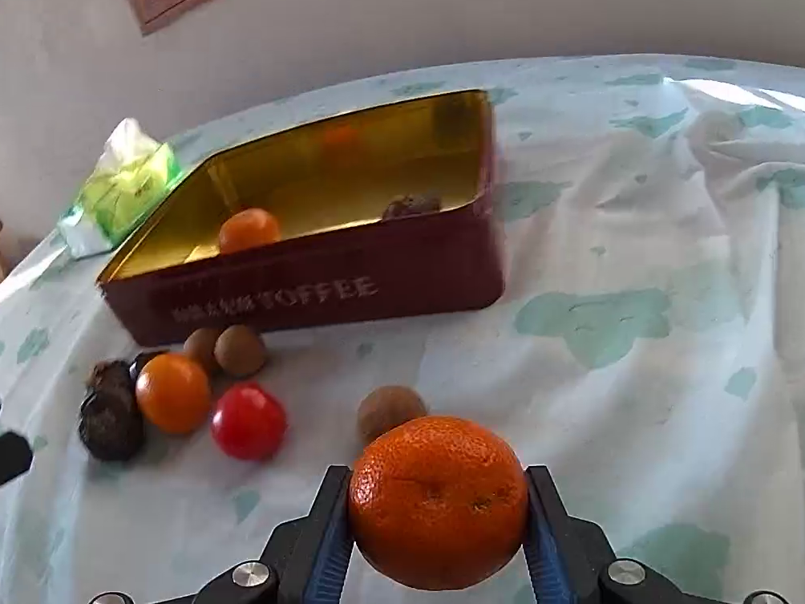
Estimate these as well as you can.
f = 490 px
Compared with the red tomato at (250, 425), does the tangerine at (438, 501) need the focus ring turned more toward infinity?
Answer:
no
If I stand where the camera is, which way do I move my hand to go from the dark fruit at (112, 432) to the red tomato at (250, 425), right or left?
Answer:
right
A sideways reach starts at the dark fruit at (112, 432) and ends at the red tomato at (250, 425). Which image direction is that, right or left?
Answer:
right
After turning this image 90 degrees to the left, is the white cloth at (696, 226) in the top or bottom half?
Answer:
top
